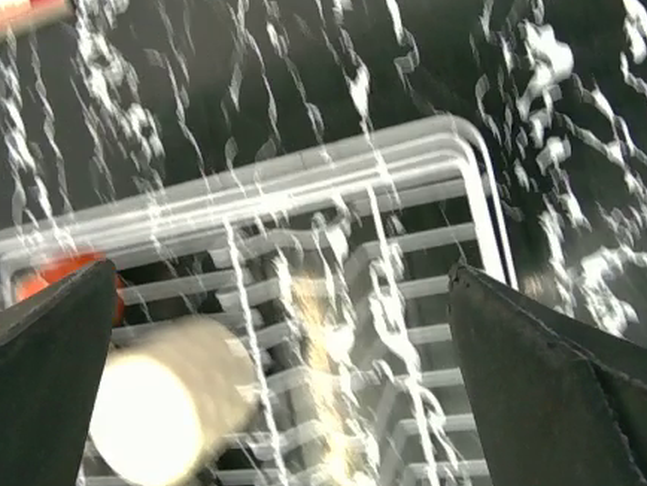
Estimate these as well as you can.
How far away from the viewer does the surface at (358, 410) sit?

433 mm

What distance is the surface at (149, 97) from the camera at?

468 mm

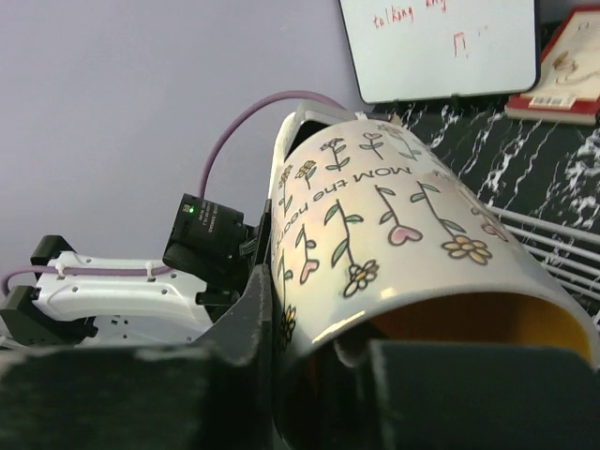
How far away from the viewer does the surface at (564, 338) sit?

97 mm

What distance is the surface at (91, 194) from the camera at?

694 mm

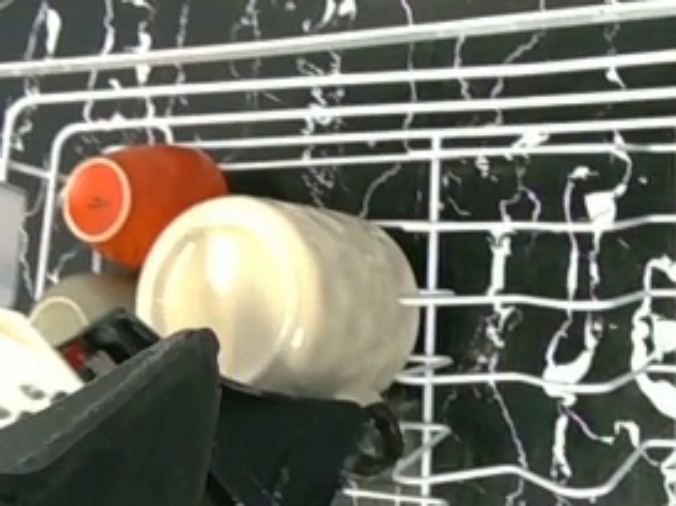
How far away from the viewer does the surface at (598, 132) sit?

424 mm

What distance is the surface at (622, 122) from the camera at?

420 mm

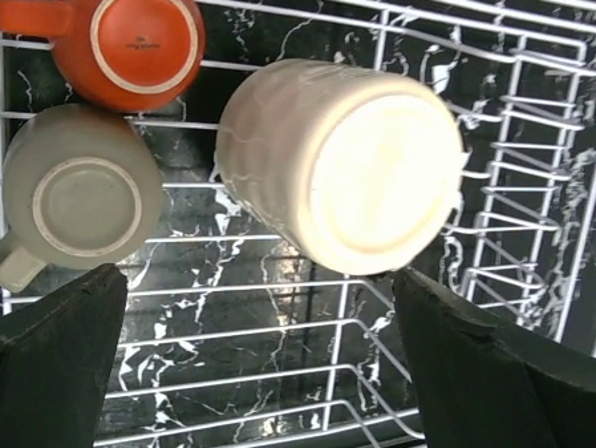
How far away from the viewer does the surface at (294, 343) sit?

349 mm

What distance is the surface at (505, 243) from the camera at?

417 mm

